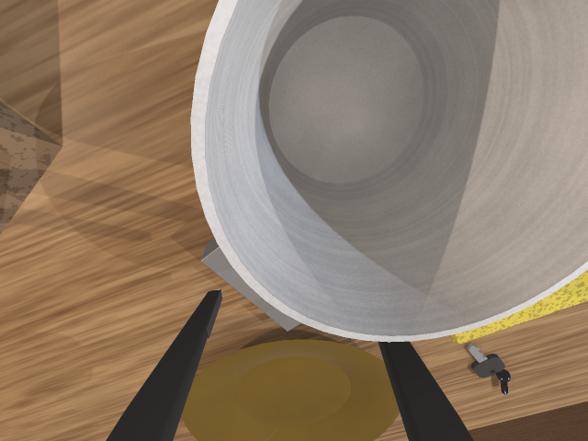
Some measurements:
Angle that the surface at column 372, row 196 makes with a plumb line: 11°
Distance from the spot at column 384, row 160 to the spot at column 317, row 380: 17.7 centimetres
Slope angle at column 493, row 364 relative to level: 0°
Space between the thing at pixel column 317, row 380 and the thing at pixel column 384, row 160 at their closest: 9.1 centimetres
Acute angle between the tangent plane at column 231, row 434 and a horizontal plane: 23°
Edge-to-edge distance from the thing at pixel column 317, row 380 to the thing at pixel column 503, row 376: 8.4 centimetres
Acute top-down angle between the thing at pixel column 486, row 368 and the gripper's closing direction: 50°
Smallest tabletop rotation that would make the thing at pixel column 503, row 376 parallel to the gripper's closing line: 67°
